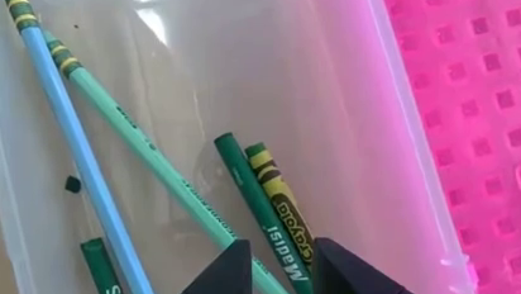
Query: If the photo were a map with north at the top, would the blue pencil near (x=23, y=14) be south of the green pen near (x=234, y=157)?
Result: no
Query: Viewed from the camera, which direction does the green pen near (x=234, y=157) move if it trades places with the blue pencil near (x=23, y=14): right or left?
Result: left
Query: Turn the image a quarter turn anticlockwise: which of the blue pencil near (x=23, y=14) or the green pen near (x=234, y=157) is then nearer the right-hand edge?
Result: the green pen
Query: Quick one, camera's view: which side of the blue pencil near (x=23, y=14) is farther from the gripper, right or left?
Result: left
